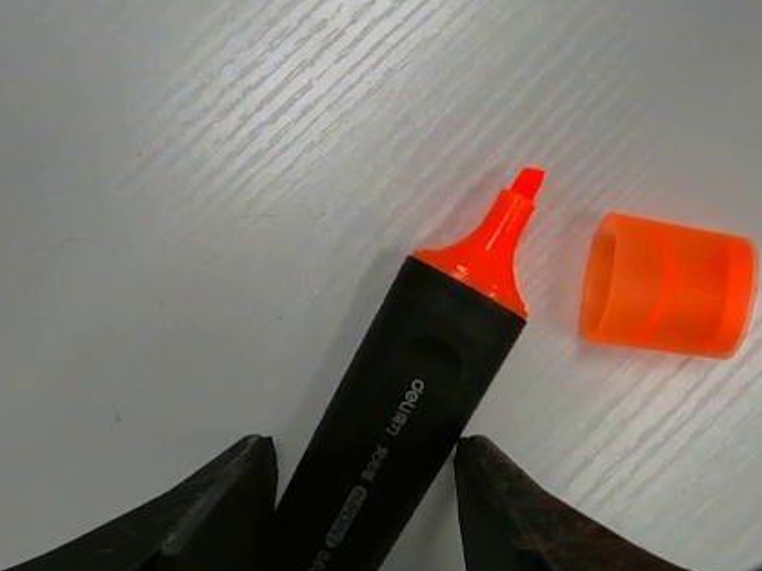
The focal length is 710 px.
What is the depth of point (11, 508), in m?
0.149
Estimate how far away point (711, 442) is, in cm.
15.9
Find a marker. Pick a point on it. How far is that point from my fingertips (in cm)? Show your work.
Where the fingertips would meet: at (361, 448), depth ≈ 14.9 cm
Marker: at (446, 328), depth ≈ 13.7 cm
Forward = object depth - fingertip depth = 13.7 - 14.9 = -1.2 cm
Right of the fingertips ≈ 1.7 cm
Down from the fingertips ≈ -2.4 cm
Distance = sqrt(forward^2 + right^2 + down^2) = sqrt((-1.2)^2 + 1.7^2 + (-2.4)^2) = 3.2 cm
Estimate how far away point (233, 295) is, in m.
0.148
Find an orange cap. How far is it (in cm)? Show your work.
Location: (668, 286)
Opposite edges: (586, 273), (752, 305)
Apparent size = sqrt((752 - 586)^2 + (305 - 273)^2) = 169 px
Real size ≈ 3.4 cm
Distance from the camera = focal length * real size / apparent size = 710 * 3.4 / 169 = 14.3 cm
